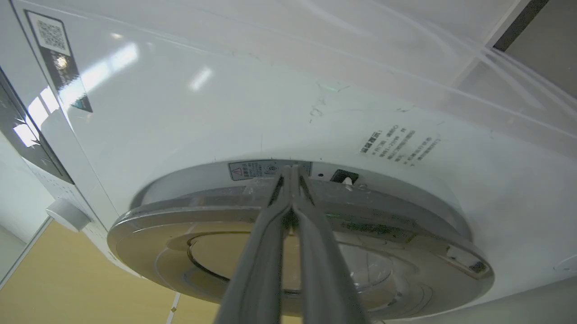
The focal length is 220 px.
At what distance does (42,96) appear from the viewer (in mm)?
155

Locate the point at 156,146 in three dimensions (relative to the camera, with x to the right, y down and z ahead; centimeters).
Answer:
(-10.5, -1.0, 17.6)

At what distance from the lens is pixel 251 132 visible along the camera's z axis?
6.18 inches

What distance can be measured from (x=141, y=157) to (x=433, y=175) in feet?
0.80

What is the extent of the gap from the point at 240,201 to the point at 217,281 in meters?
0.32

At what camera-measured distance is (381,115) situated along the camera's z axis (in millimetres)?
141

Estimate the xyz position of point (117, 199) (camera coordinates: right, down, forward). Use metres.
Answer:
(-0.193, 0.046, 0.248)

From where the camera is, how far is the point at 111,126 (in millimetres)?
166

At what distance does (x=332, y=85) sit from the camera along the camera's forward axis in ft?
0.42

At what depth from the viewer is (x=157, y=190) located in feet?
0.70

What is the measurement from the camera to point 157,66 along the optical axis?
0.13 metres

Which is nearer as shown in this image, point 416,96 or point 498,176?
point 416,96

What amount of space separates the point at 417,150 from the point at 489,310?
1.822 ft

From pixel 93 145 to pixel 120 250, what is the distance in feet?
0.37

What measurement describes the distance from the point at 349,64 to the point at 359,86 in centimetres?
1.9

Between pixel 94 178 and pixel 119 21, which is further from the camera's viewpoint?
pixel 94 178

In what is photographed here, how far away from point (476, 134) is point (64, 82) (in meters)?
0.28

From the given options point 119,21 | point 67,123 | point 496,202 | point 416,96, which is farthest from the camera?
point 496,202

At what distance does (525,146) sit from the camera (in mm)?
152

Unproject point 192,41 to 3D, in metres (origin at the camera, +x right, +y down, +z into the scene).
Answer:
(-0.051, -0.062, 0.117)

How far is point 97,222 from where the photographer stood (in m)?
0.32

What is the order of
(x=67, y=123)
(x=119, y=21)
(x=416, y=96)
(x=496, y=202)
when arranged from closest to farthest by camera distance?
1. (x=119, y=21)
2. (x=416, y=96)
3. (x=67, y=123)
4. (x=496, y=202)

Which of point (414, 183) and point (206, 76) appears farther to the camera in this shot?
point (414, 183)
